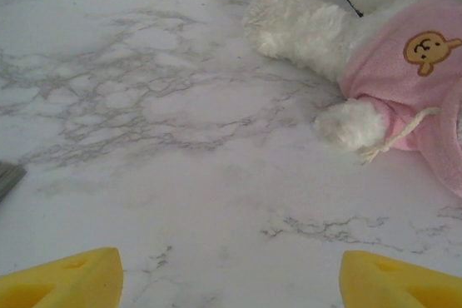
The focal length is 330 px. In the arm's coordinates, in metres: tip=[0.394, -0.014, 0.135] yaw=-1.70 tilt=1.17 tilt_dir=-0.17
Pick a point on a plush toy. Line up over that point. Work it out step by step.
Plush toy: at (411, 65)
Where the gripper would land: below the picture
Offset right in the picture ≈ 0.145 m
Offset up in the picture ≈ 0.179 m
Picture right, in the arm's axes = (cos(yaw), sin(yaw)) = (cos(-1.70), sin(-1.70)) = (-0.129, -0.992)
Picture up, in the arm's axes = (-sin(yaw), cos(yaw)) = (0.992, -0.129)
Move = offset right × picture right + offset up × picture up = 0.145 × (-0.129, -0.992) + 0.179 × (0.992, -0.129) = (0.159, -0.167) m
New position = tip + move = (0.394, -0.014) + (0.159, -0.167) = (0.553, -0.181) m
Length of the move = √(0.159² + (-0.167)²) = 0.231 m
Lined up to begin with (within 0.02 m)? 0.231 ≥ 0.02, so no
